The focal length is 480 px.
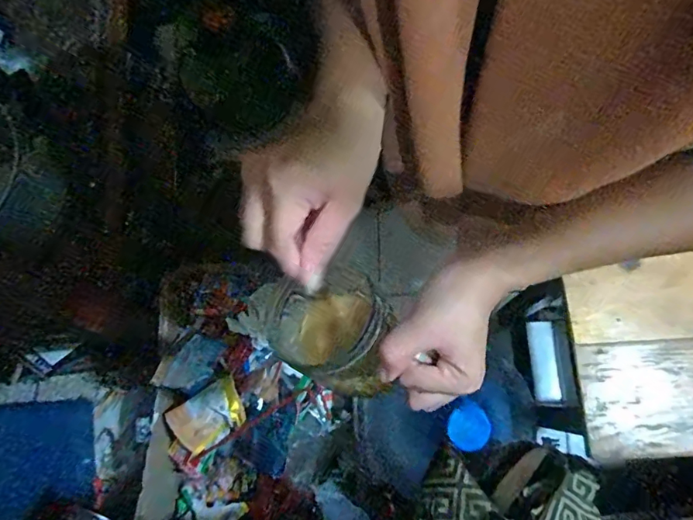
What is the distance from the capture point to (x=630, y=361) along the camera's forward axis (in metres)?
0.601

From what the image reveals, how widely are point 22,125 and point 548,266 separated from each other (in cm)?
84.8

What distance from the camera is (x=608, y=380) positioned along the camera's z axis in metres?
0.600

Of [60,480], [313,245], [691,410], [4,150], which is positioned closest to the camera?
[313,245]

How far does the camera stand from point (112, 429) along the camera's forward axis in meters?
1.111

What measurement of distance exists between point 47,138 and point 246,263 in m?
0.399

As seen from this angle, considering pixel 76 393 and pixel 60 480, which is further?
pixel 76 393

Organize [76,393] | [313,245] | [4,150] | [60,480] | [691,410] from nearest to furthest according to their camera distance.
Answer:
[313,245], [691,410], [4,150], [60,480], [76,393]

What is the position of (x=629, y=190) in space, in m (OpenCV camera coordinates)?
(0.174, -0.043, 0.286)

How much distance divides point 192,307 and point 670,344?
73.5cm

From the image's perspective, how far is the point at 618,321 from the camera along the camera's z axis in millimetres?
614

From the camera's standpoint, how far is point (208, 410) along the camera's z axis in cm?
82.7

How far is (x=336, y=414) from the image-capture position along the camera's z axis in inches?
34.44

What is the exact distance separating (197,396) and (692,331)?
750 millimetres

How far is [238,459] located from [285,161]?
2.550ft

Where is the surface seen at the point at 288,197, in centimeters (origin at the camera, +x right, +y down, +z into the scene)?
(-3.0, -3.3, 25.8)

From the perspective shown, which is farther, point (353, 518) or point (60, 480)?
point (60, 480)

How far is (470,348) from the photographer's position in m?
0.303

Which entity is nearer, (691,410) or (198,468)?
(691,410)

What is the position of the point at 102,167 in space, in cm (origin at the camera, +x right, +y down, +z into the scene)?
(-43.4, -16.7, 87.8)

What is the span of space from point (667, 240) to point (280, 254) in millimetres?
246

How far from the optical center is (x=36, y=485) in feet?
3.285

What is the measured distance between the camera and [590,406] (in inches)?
23.42
